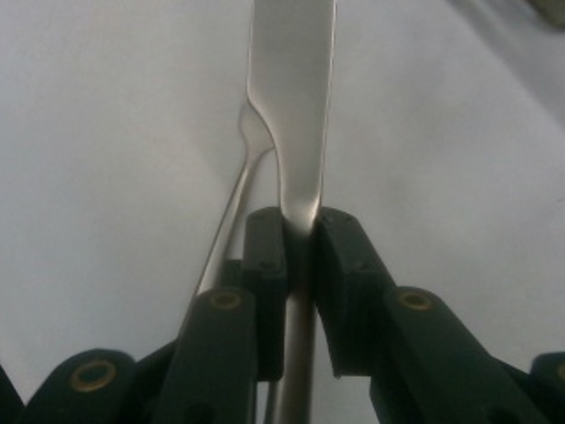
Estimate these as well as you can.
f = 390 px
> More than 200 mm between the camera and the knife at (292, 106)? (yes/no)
No
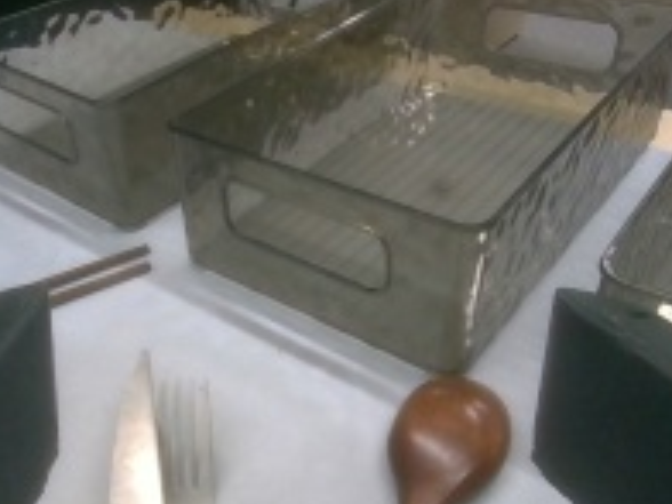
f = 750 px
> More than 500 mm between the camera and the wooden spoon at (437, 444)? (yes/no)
No
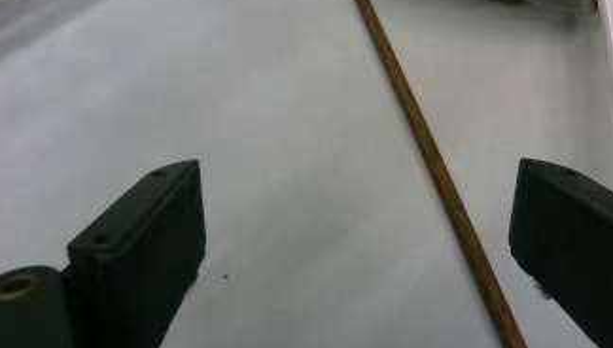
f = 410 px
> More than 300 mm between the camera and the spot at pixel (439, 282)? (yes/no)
No
